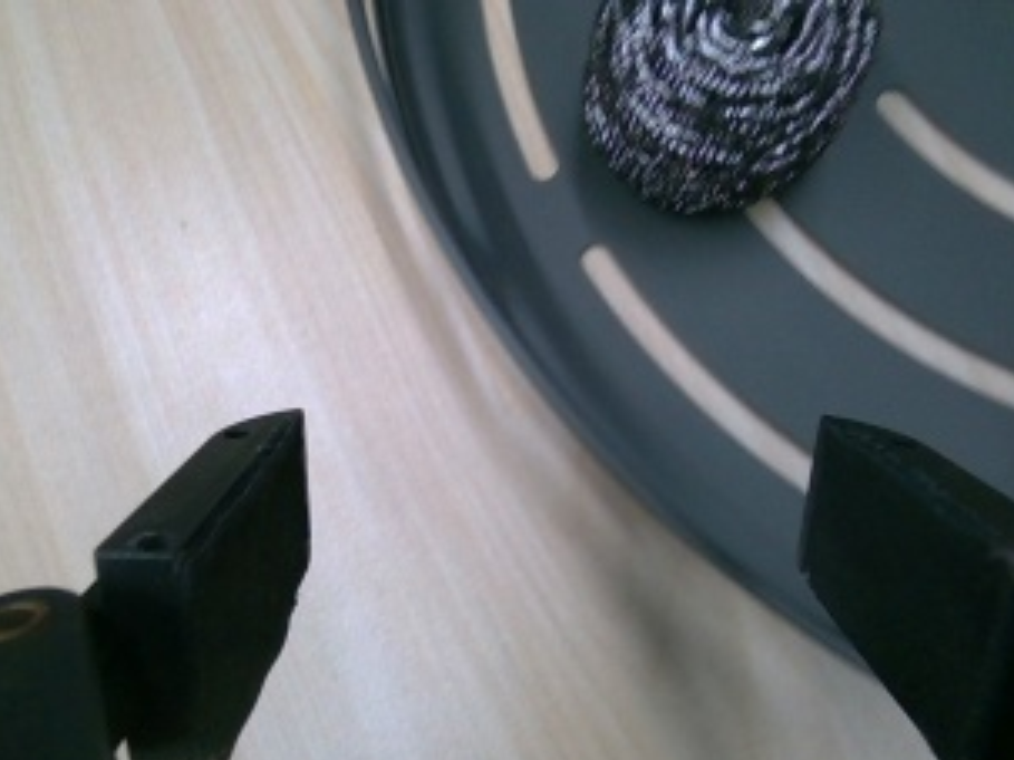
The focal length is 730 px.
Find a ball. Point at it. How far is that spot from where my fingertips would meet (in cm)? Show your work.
Where the fingertips would meet: pixel (541, 443), depth ≈ 11.2 cm
Ball: pixel (731, 92), depth ≈ 14.2 cm
Ahead = object depth − fingertip depth = 14.2 − 11.2 = 3.0 cm
Right of the fingertips ≈ 4.0 cm
Down from the fingertips ≈ -6.7 cm
Straight-line distance = √(ahead² + right² + down²) = √(3.0² + 4.0² + (-6.7)²) = 8.4 cm
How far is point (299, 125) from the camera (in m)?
0.196
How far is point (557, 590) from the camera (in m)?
0.174
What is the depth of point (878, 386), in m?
0.169
